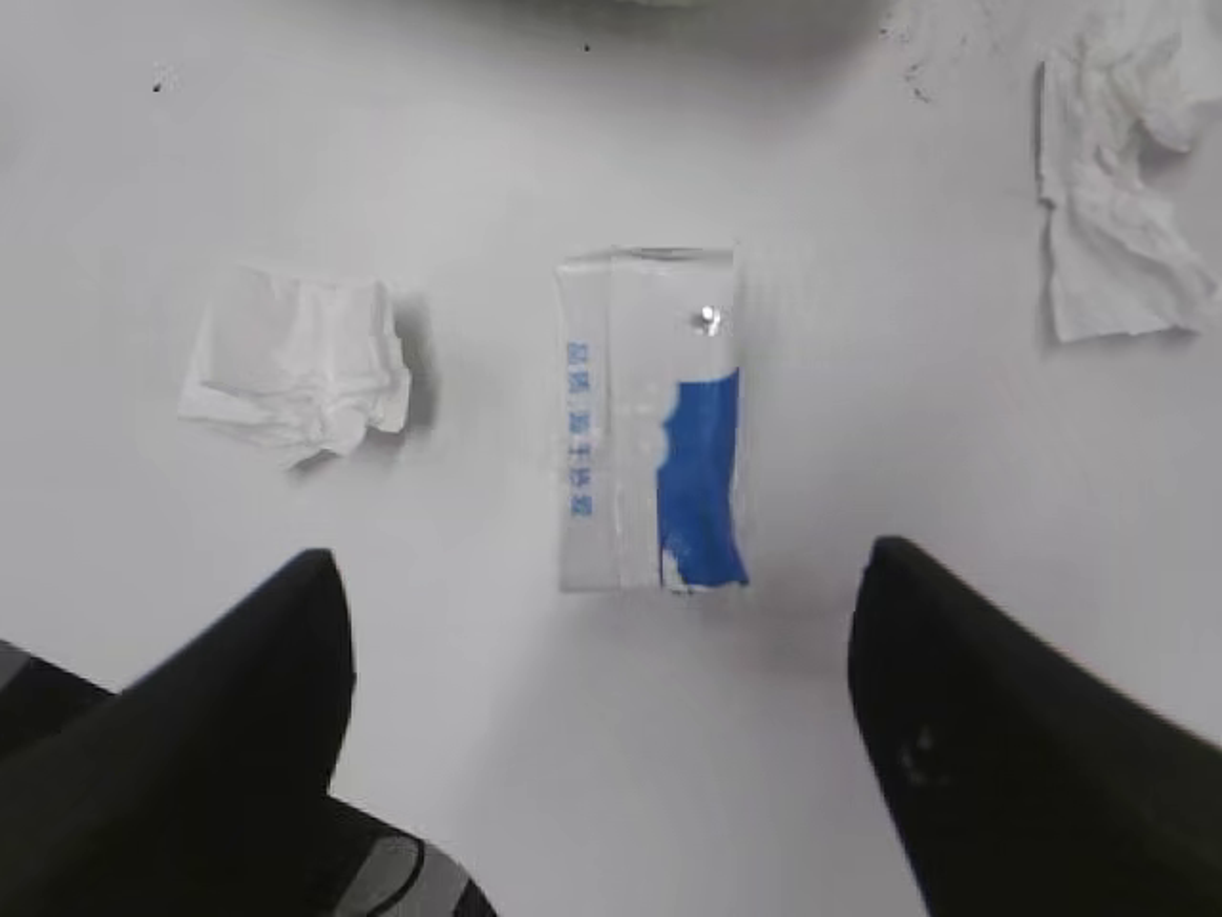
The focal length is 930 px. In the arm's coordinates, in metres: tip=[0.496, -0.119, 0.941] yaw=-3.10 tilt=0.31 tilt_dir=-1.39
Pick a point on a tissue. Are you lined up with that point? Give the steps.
Tissue: at (298, 367)
Spot straight below the gripper: (612, 534)
Gap right in the image ≈ -0.085 m
Gap up in the image ≈ 0.025 m
Image right, in the arm's axes = (cos(yaw), sin(yaw)) = (cos(-3.10), sin(-3.10)) = (-0.999, -0.042)
Image up, in the arm's axes = (-sin(yaw), cos(yaw)) = (0.042, -0.999)
Move = gap right × image right + gap up × image up = -0.085 × (-0.999, -0.042) + 0.025 × (0.042, -0.999) = (0.086, -0.021) m
Target = tip + move = (0.496, -0.119) + (0.086, -0.021) = (0.582, -0.140) m
Length of the move = √(0.086² + (-0.021)²) = 0.089 m
Lined up (within 0.02 m)? 0.089 ≥ 0.02, so no
